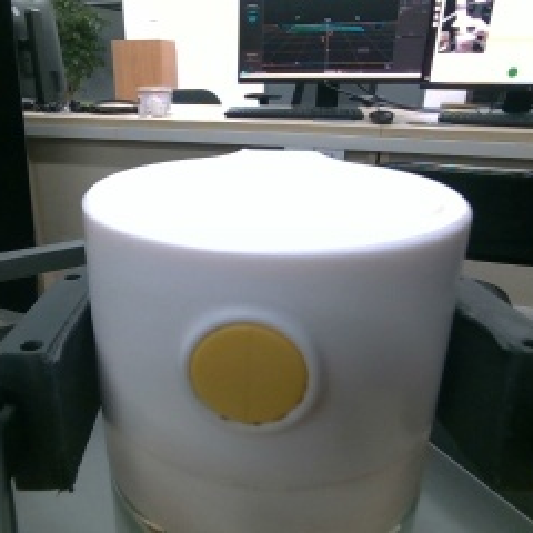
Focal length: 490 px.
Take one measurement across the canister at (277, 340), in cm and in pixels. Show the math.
Real size ≈ 5.6 cm
Edge pixels: (96, 340), (447, 340)
Apparent size = 447 − 96 = 351 px
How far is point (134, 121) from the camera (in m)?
1.555
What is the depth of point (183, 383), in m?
0.068
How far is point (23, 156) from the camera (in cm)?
139.2
